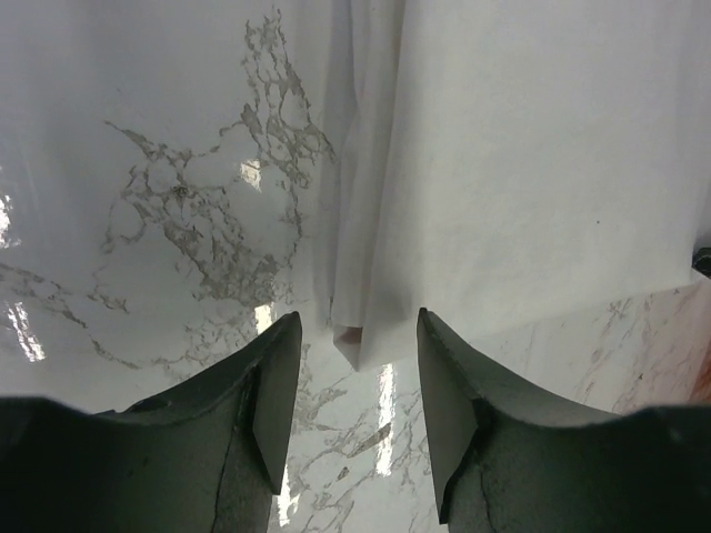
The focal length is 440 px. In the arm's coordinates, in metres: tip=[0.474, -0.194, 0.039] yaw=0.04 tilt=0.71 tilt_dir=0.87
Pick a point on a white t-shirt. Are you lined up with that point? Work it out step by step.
White t-shirt: pixel (522, 167)
Going straight down, the gripper lands at: (324, 295)
Offset right in the picture ~ 0.075 m
Offset up in the picture ~ 0.047 m
Picture right, in the arm's axes = (cos(yaw), sin(yaw)) = (cos(0.04), sin(0.04)) = (0.999, 0.040)
Picture up, in the arm's axes = (-sin(yaw), cos(yaw)) = (-0.040, 0.999)
Move = offset right * picture right + offset up * picture up = 0.075 * (0.999, 0.040) + 0.047 * (-0.040, 0.999) = (0.073, 0.050) m
Goal = tip + move = (0.474, -0.194) + (0.073, 0.050) = (0.547, -0.144) m
Length of the move = sqrt(0.073**2 + 0.050**2) = 0.088 m
Lined up (within 0.02 m)? 0.088 >= 0.02, so no
